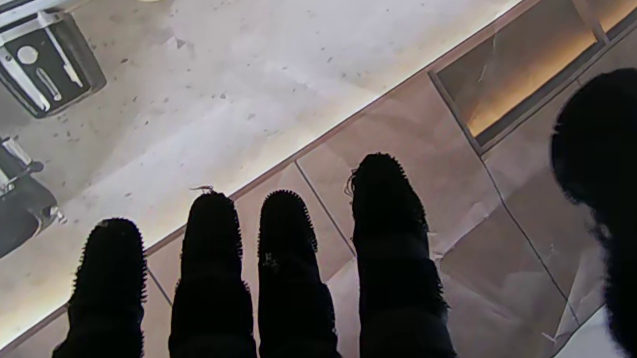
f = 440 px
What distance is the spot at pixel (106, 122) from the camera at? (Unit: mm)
~522 mm.

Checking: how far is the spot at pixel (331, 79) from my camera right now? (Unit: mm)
~574 mm.

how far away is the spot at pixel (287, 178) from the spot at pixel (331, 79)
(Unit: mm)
~144 mm.

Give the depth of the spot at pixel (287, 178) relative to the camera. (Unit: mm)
~573 mm.

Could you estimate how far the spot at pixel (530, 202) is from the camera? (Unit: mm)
~664 mm.

